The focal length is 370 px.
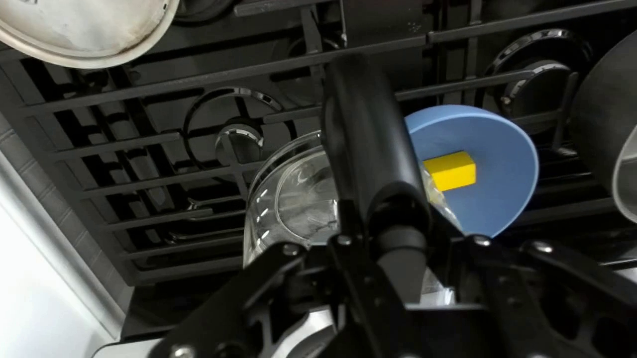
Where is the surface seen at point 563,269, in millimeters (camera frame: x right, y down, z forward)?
(71, 26, 107)

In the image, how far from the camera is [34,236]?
44.7cm

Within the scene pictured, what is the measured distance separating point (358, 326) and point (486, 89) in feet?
1.24

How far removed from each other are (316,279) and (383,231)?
0.139 ft

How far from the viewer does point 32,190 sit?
45.2 centimetres

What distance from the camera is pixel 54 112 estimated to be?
0.35 meters

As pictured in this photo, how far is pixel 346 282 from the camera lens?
97 mm

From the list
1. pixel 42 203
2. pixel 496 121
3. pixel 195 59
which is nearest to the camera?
pixel 496 121

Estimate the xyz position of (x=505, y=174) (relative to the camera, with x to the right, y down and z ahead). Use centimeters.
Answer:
(18.5, -0.7, 36.7)

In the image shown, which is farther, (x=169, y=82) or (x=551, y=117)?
(x=551, y=117)

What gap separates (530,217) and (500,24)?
261 mm

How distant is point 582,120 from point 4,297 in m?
0.65

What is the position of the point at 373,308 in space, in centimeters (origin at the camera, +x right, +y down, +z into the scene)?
(1.2, 3.0, 8.5)

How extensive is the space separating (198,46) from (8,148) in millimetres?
281

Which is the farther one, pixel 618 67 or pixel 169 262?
pixel 169 262

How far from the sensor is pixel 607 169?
324mm

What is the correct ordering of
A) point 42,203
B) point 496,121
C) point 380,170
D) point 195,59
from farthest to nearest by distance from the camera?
point 42,203 > point 195,59 > point 496,121 > point 380,170

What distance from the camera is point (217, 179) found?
440 millimetres

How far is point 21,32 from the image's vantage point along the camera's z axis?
0.981 feet

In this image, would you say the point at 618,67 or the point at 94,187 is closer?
the point at 618,67

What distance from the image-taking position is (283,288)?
0.11 meters

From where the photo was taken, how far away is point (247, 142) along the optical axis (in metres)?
0.41

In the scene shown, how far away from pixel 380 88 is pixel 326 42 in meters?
0.19
